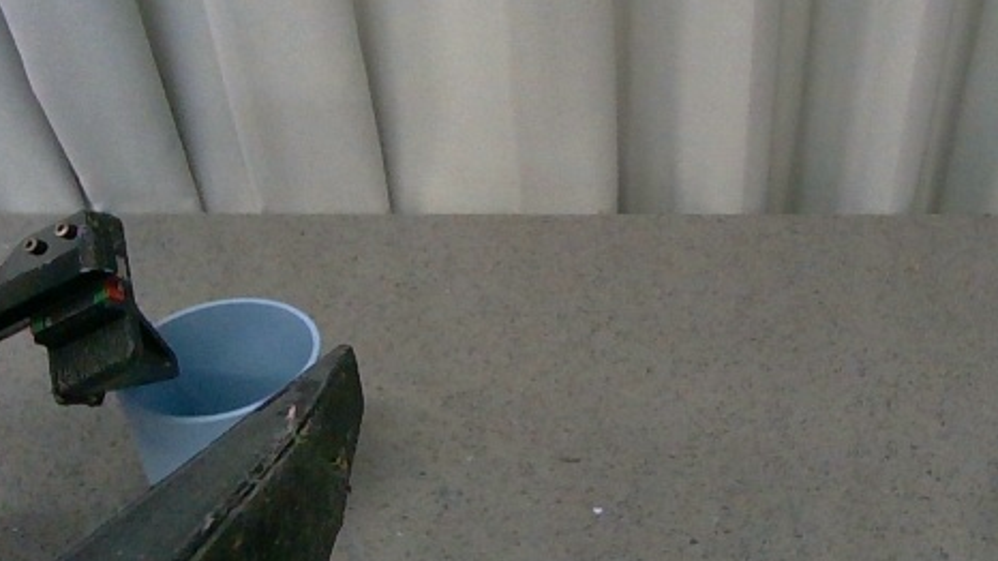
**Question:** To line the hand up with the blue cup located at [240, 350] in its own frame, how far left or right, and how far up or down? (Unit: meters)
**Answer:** left by 0.185, then down by 0.194

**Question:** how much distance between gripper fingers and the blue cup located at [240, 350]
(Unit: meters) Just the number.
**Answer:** 0.348

